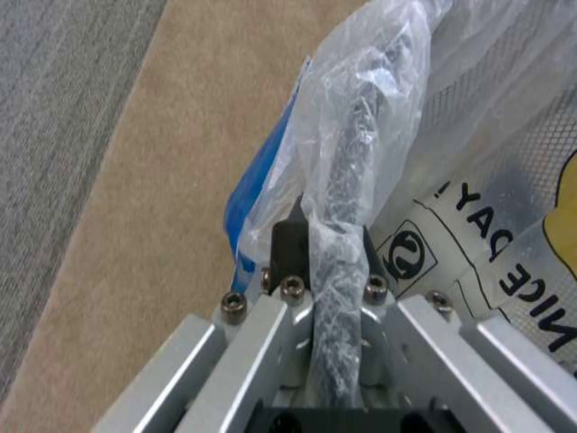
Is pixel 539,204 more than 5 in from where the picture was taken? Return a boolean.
True
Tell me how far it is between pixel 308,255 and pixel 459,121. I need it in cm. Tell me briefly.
Pixel 308,255 and pixel 459,121 sit about 14.6 cm from each other.
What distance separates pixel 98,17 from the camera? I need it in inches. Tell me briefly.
Along the camera's viewing axis, pixel 98,17 is 21.4 in out.
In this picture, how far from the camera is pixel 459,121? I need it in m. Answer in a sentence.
Seen from the camera, pixel 459,121 lies at a depth of 0.195 m.
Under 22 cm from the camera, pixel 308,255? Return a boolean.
True
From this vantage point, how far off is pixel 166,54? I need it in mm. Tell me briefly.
Pixel 166,54 lies at roughly 519 mm from the camera.
